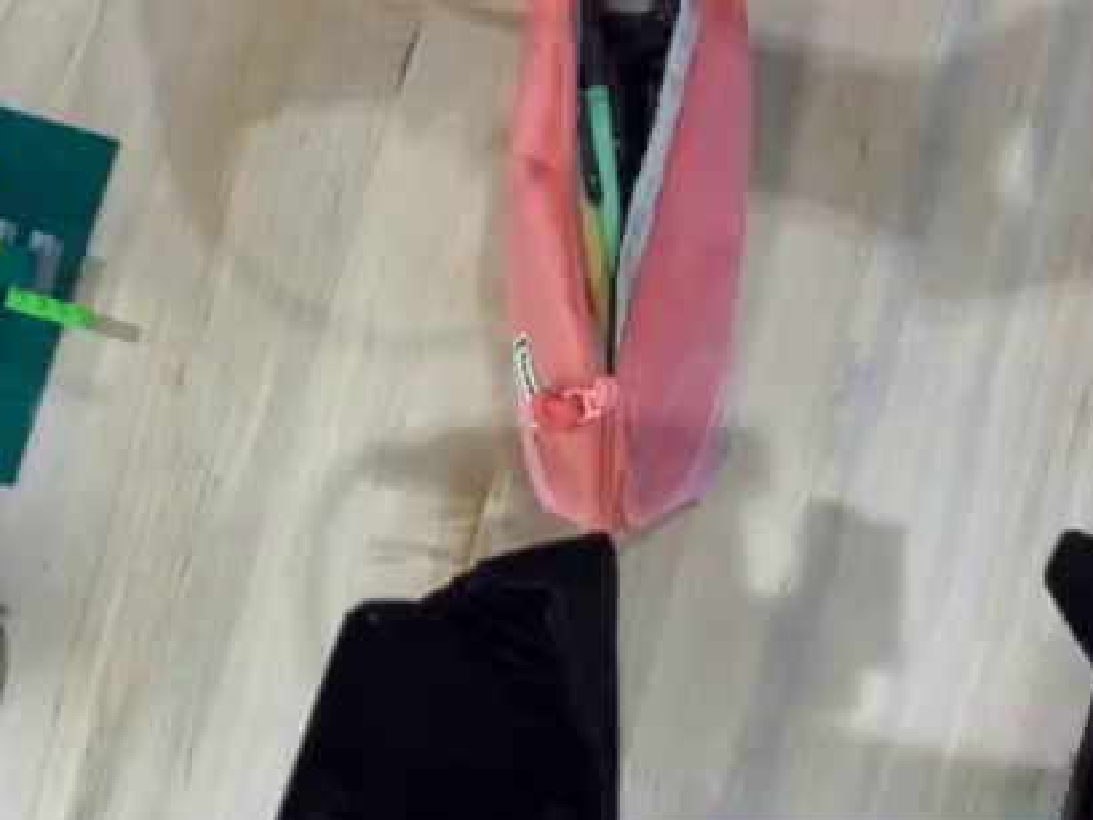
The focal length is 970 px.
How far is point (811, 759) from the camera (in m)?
0.43
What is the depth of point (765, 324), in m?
0.44
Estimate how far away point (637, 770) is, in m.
0.43
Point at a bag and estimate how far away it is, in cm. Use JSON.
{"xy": [615, 383], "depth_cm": 34.3}
